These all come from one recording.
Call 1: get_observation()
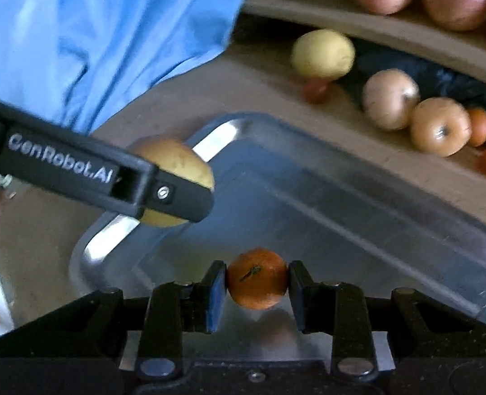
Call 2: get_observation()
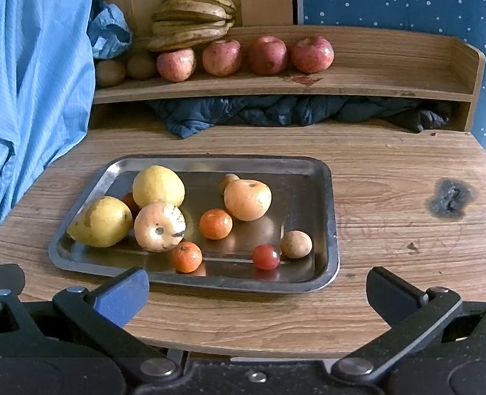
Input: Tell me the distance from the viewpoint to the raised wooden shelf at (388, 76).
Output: About 48.5cm
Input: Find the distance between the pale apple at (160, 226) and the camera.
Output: About 31.5cm
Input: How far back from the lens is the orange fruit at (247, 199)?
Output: About 33.8cm
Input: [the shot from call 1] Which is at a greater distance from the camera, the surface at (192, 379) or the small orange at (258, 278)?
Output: The small orange at (258, 278)
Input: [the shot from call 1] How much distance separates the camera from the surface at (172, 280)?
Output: About 22.0cm
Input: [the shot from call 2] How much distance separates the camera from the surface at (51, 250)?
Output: About 32.5cm
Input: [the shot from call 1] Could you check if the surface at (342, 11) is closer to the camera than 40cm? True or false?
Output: True
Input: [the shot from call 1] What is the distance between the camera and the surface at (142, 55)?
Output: About 32.0cm
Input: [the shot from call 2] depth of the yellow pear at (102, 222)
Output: About 31.7cm
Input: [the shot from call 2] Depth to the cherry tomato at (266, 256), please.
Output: About 29.8cm
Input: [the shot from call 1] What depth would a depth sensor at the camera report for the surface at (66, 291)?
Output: About 22.6cm
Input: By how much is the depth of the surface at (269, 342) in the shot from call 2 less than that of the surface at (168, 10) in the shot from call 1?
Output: 5.3cm
